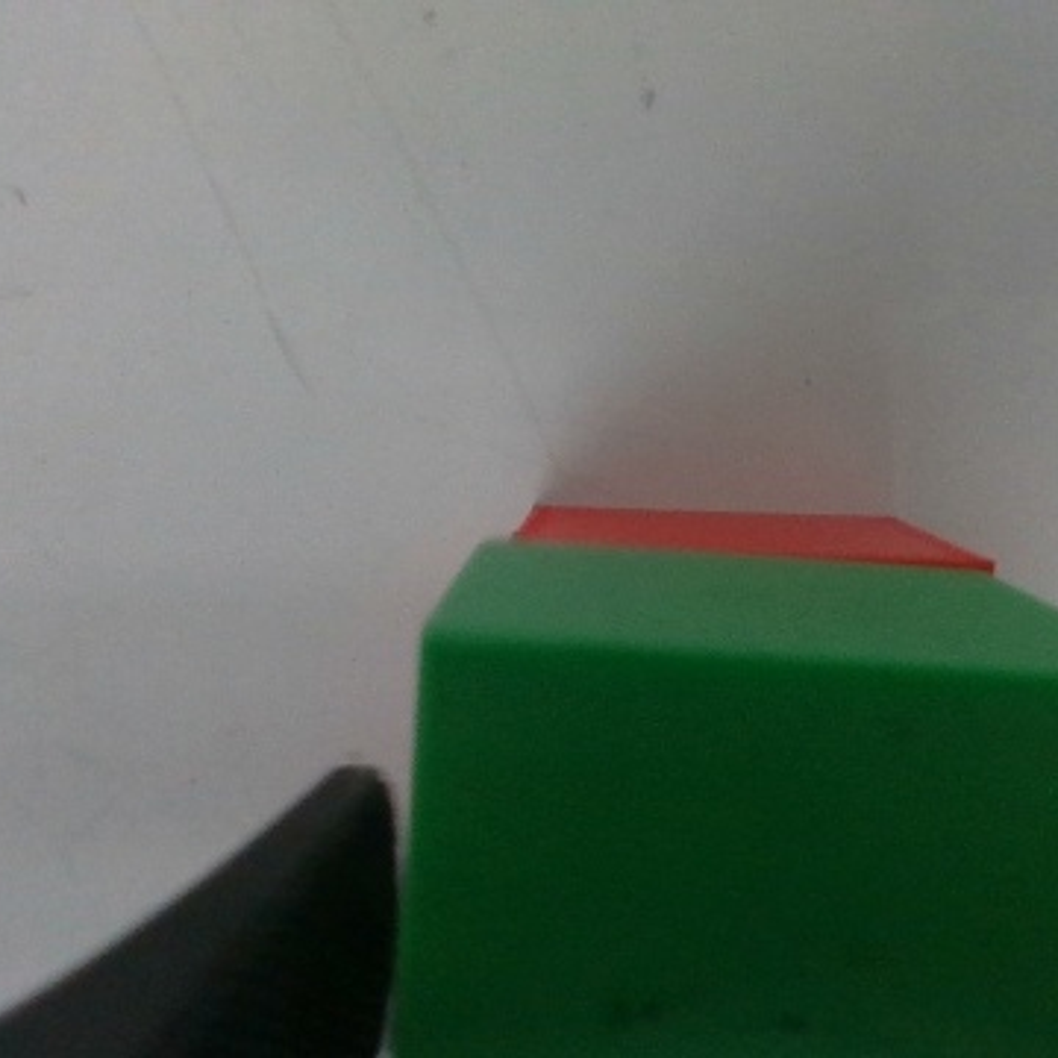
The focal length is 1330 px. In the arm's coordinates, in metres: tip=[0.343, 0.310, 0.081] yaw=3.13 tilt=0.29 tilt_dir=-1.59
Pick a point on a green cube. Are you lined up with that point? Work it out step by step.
Green cube: at (797, 789)
Going straight down, the gripper lands at: (733, 881)
Offset right in the image ≈ 0.003 m
Offset up in the image ≈ 0.016 m
Image right, in the arm's axes = (cos(yaw), sin(yaw)) = (cos(3.13), sin(3.13)) = (-1.000, 0.012)
Image up, in the arm's axes = (-sin(yaw), cos(yaw)) = (-0.012, -1.000)
Move = offset right × image right + offset up × image up = 0.003 × (-1.000, 0.012) + 0.016 × (-0.012, -1.000) = (-0.003, -0.016) m
New position = tip + move = (0.343, 0.310) + (-0.003, -0.016) = (0.340, 0.294) m
Distance to move = √((-0.003)² + (-0.016)²) = 0.016 m
Lined up (within 0.02 m)? 0.016 < 0.02, so yes
